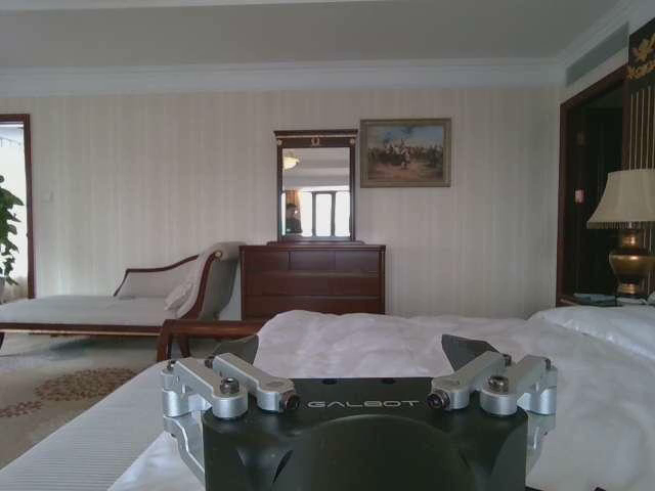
> Checking: how far is the white-cushioned chaise from my camera right now? (in m)
3.36 meters.
> How about the framed painting, does it exceed 1 meter across?
No.
> Range to the dark wooden dresser? (in m)
3.18 meters.
> The framed painting — depth? (in m)
3.57 meters.
